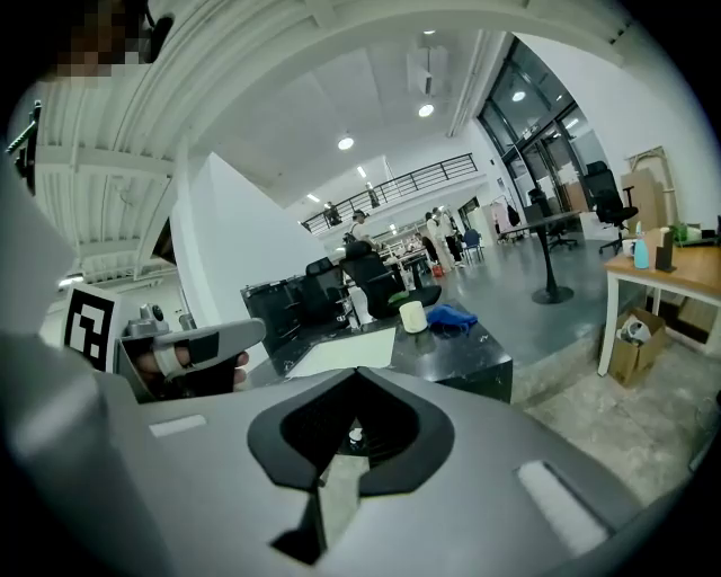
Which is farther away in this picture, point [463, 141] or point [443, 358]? Point [463, 141] is more distant.
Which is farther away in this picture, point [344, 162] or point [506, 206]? Point [344, 162] is more distant.
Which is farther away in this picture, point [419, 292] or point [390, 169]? Point [390, 169] is more distant.
